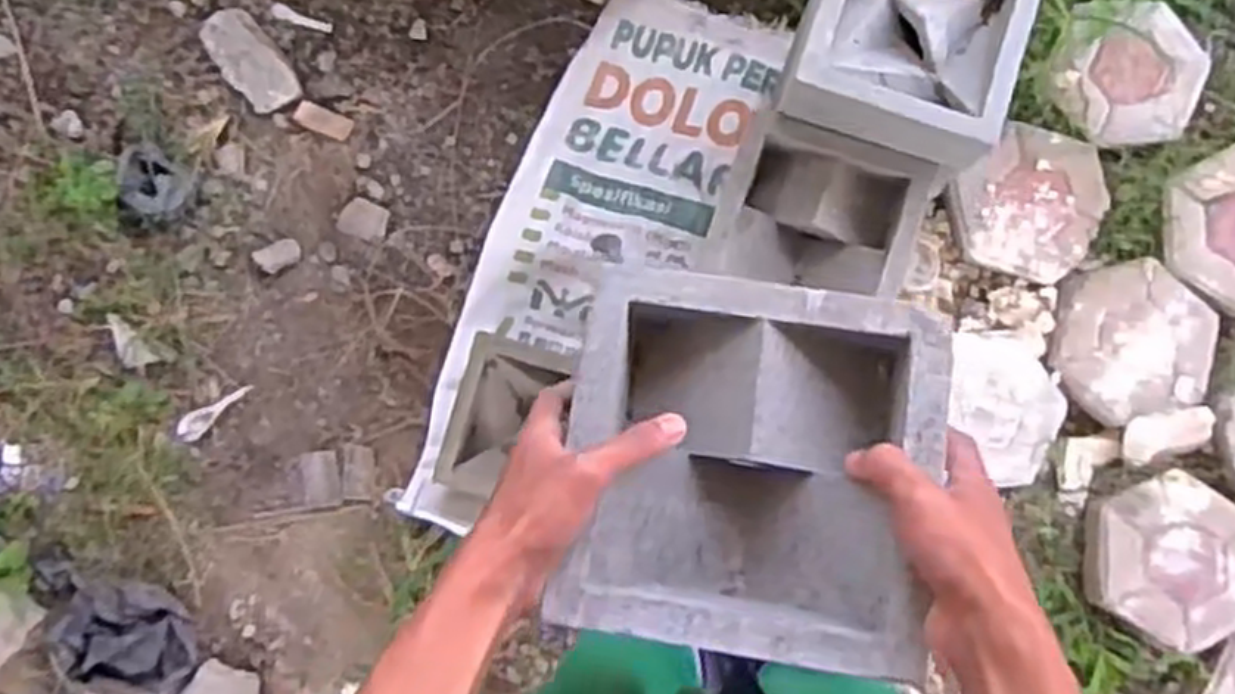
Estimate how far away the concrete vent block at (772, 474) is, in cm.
62.1
